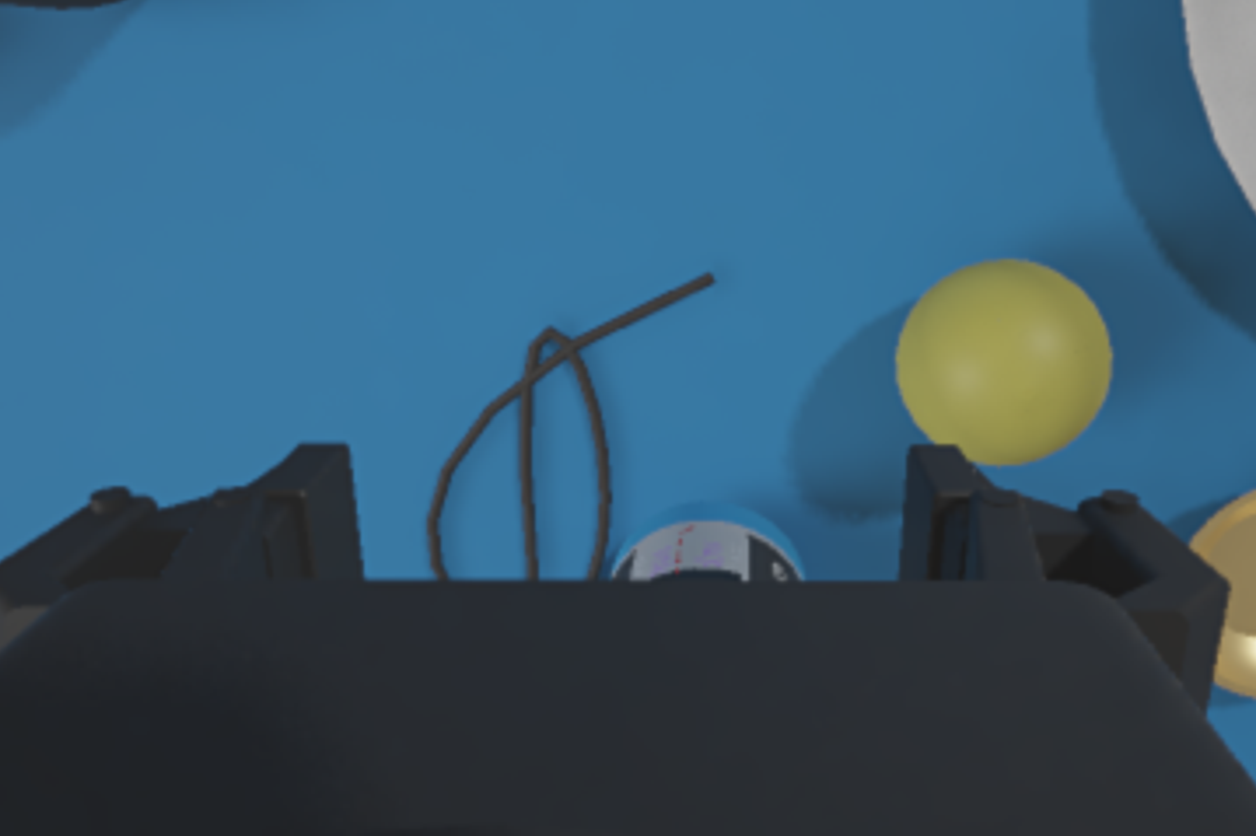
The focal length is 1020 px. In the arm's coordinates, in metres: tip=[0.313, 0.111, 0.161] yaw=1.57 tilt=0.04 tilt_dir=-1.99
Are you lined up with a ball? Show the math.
Ball: at (1005, 362)
Going straight down, the gripper lands at: (684, 297)
Offset right in the picture ≈ 0.083 m
Offset up in the picture ≈ -0.004 m
Picture right, in the arm's axes = (cos(yaw), sin(yaw)) = (cos(1.57), sin(1.57)) = (0.001, 1.000)
Picture up, in the arm's axes = (-sin(yaw), cos(yaw)) = (-1.000, 0.001)
Move = offset right * picture right + offset up * picture up = 0.083 * (0.001, 1.000) + (-0.004) * (-1.000, 0.001) = (0.004, 0.083) m
Target = tip + move = (0.313, 0.111) + (0.004, 0.083) = (0.317, 0.194) m
Length of the move = sqrt(0.004^2 + 0.083^2) = 0.083 m
Lined up (within 0.02 m)? 0.083 >= 0.02, so no
